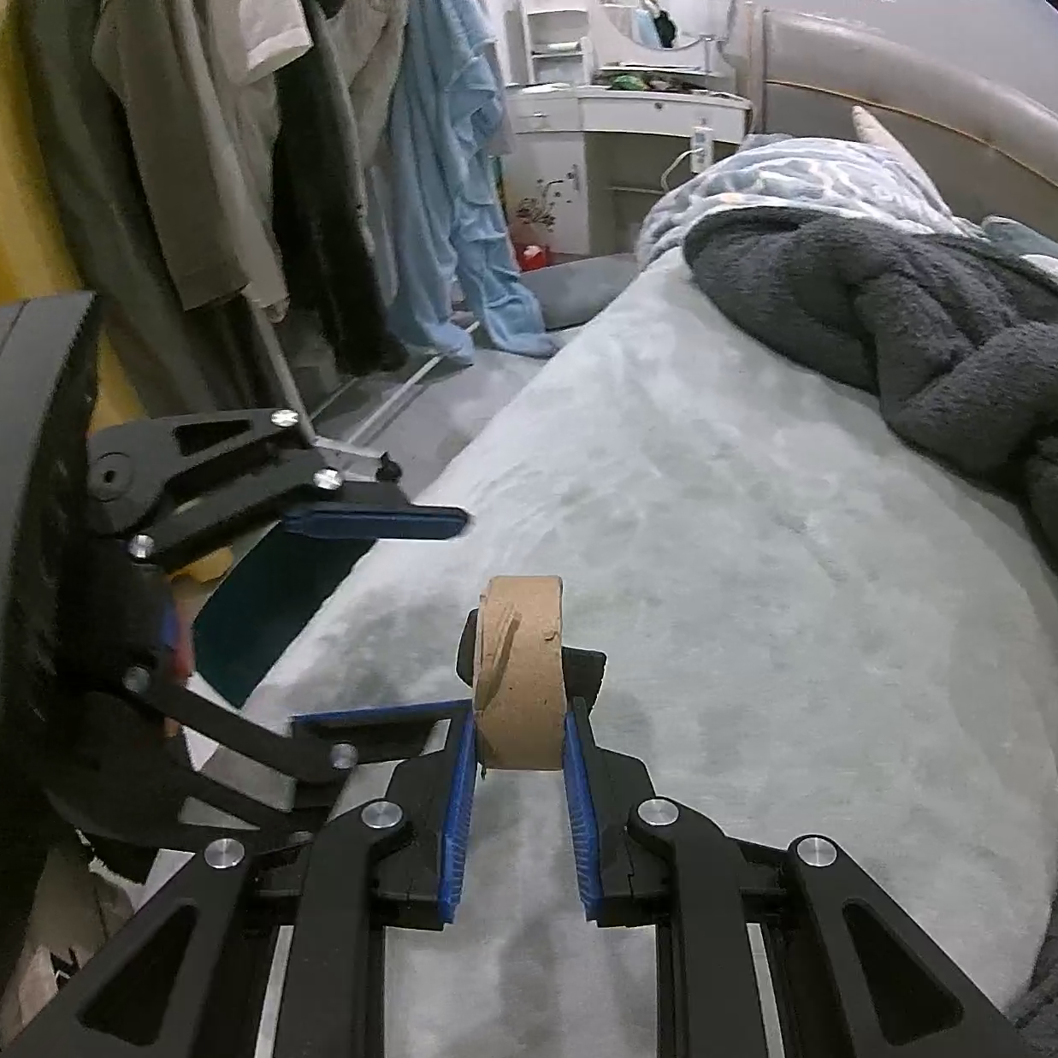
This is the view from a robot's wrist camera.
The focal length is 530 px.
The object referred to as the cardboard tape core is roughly 4.5 cm long.
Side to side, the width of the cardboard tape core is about 1.9 cm.
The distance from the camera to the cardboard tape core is 11.3 cm.
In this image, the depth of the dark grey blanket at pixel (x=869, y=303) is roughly 27.1 cm.
